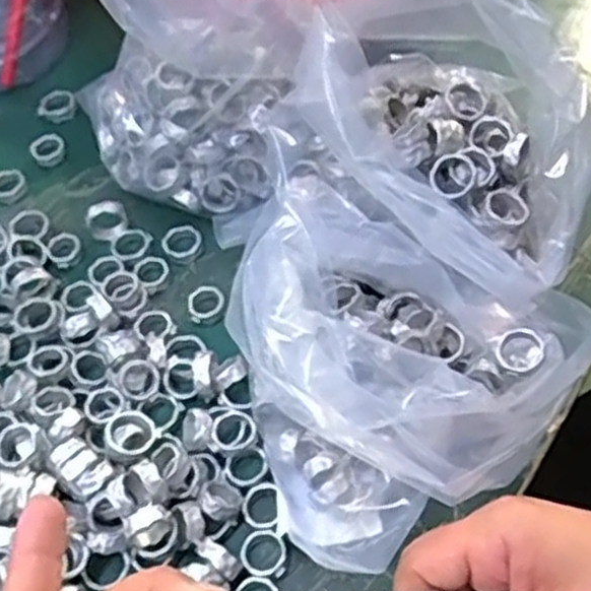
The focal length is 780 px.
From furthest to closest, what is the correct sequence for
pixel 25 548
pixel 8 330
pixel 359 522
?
pixel 8 330
pixel 359 522
pixel 25 548

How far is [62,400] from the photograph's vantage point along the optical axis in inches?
15.34

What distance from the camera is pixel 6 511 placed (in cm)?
34.4

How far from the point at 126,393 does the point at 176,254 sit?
93mm

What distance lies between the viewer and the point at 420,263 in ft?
1.180

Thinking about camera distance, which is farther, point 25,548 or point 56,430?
point 56,430

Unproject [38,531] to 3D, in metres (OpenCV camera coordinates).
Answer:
(-0.082, 0.075, 0.249)

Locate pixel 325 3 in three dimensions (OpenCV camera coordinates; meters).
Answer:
(0.013, -0.128, 0.349)

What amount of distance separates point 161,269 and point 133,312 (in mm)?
31

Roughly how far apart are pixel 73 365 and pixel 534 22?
0.909 feet

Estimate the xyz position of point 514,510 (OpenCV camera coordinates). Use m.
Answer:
(0.080, 0.079, 0.281)

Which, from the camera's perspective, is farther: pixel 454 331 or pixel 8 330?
pixel 8 330

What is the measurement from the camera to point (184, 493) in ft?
1.167

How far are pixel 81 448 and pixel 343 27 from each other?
0.226 m

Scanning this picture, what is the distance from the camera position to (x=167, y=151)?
0.447 meters

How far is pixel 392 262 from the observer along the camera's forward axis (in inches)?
14.42

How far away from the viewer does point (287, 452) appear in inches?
13.96

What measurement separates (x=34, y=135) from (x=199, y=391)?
243 mm

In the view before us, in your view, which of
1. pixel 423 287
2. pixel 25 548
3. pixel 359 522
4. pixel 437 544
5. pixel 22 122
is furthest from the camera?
pixel 22 122

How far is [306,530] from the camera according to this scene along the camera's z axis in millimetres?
333

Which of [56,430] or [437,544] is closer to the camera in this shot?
[437,544]

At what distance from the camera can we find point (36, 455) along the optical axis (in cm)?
36.4
